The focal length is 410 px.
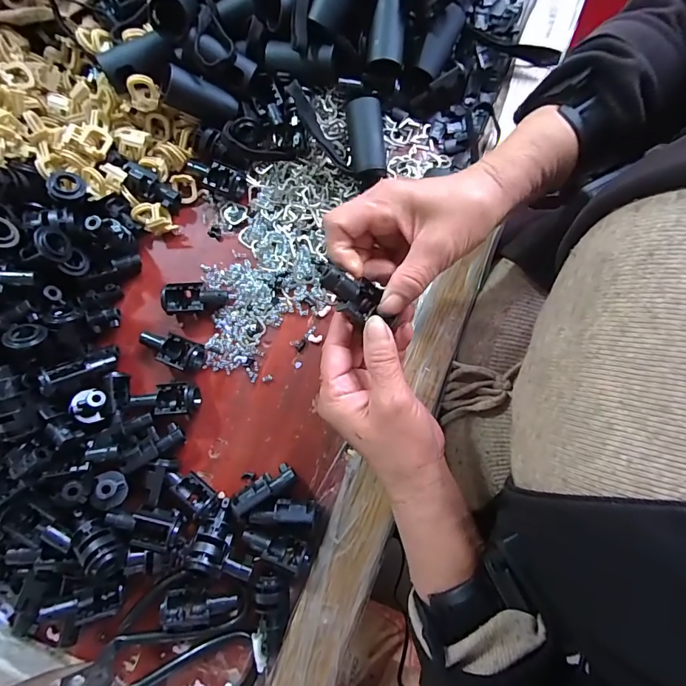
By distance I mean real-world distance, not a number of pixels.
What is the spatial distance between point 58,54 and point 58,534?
0.416m

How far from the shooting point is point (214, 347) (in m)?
0.350

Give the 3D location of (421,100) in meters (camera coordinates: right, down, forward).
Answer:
(0.071, -0.223, 0.374)

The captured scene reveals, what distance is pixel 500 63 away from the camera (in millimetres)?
386

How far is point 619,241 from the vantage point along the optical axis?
0.592 feet

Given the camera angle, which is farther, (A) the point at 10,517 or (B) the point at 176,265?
(B) the point at 176,265

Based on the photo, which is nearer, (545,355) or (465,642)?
(545,355)

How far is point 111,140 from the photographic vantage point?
0.345m

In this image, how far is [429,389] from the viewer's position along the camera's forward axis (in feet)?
1.084

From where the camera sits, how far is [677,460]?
0.144 m

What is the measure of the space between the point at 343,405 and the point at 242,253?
191 millimetres

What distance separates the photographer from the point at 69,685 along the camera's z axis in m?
0.282

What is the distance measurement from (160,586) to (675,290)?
0.358 meters

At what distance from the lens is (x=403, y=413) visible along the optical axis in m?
0.232

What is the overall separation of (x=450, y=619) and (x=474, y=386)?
0.142 m

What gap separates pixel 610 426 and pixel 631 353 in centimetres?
2.9

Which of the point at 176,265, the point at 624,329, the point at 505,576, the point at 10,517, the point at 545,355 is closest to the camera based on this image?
the point at 624,329

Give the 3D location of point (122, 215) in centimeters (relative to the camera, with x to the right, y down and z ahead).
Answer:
(-19.6, -11.3, 35.5)

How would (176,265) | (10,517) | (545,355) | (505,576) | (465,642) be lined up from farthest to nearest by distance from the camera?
(176,265)
(10,517)
(505,576)
(465,642)
(545,355)

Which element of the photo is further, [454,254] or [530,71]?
[530,71]

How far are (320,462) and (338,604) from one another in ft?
0.323

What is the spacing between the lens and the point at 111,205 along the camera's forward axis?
356 mm

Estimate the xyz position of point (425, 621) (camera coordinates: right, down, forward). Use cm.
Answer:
(4.7, 15.9, 24.2)
